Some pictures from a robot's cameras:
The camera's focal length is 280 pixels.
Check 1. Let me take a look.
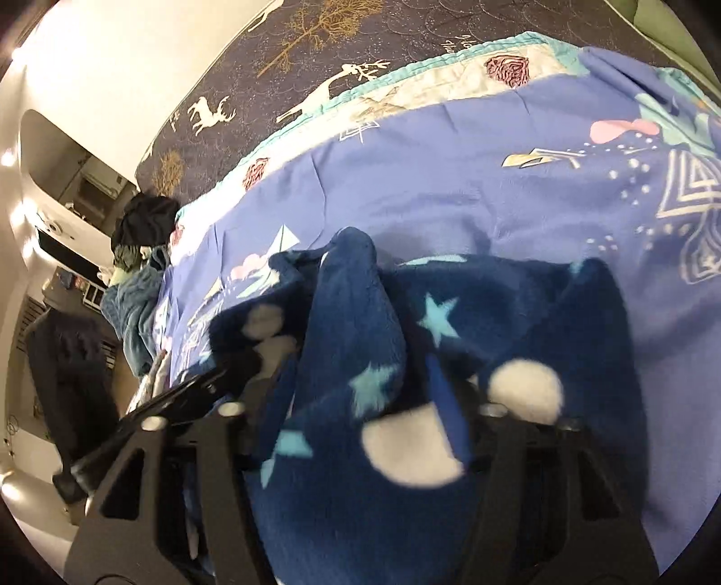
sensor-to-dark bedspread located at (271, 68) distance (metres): 0.61
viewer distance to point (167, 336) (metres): 0.64
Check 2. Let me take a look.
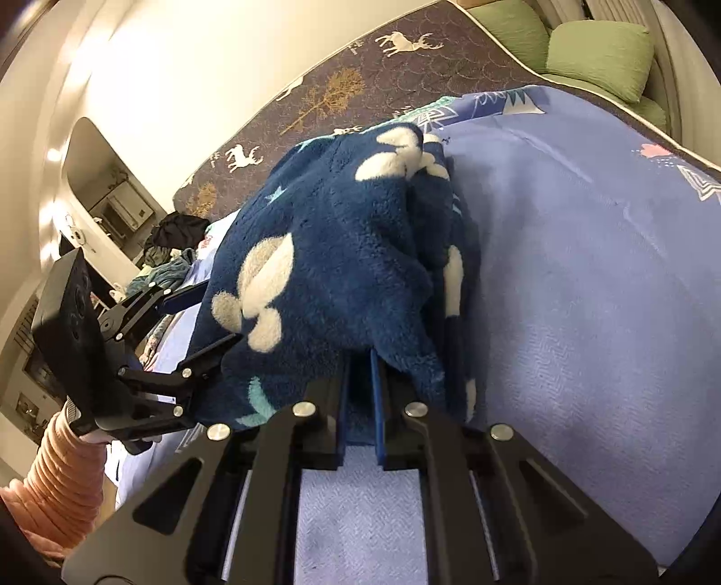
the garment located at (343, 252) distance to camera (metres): 0.13
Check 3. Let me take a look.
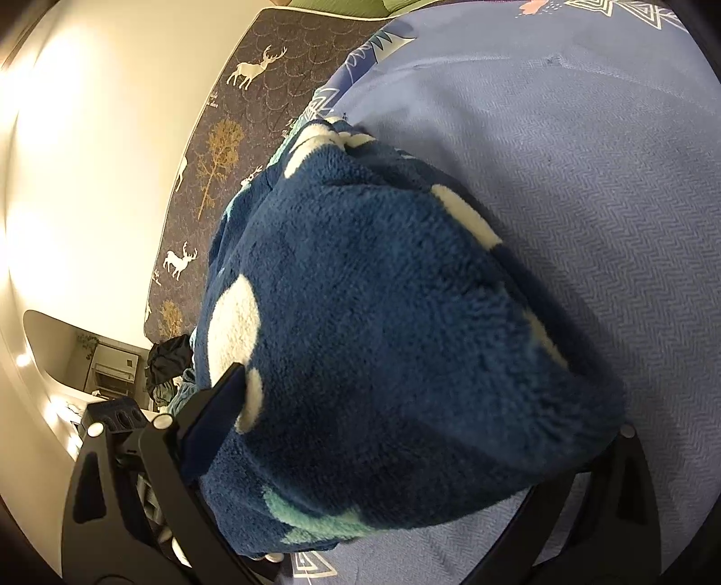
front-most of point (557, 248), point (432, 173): point (557, 248)
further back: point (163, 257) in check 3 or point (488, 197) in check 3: point (163, 257) in check 3
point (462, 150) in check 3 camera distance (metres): 0.13
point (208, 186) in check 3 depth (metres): 1.01
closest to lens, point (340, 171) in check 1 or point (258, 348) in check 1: point (258, 348) in check 1
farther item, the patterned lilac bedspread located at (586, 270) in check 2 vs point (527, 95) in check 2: point (527, 95) in check 2
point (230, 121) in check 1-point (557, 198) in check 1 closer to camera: point (557, 198) in check 1
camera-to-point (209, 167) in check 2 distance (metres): 1.32
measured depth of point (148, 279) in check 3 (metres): 1.30
